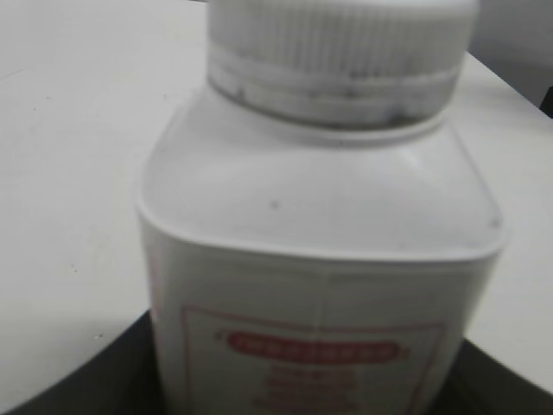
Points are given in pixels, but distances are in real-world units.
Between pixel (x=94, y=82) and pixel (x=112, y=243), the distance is 179 mm.
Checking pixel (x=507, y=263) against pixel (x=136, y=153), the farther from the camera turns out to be pixel (x=136, y=153).
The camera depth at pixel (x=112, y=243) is 169 mm.
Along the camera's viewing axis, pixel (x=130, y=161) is 222 mm out.
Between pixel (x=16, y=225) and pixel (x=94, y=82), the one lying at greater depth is pixel (x=94, y=82).
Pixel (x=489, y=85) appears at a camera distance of 403 mm.
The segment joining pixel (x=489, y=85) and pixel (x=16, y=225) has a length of 399 mm.
